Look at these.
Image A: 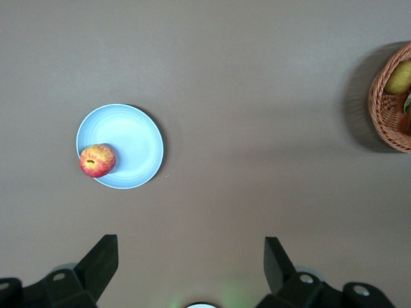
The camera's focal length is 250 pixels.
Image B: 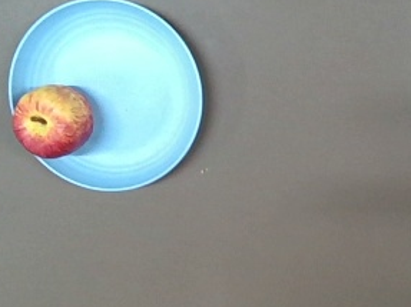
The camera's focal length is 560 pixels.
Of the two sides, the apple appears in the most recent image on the left.
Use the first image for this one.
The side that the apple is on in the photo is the left.
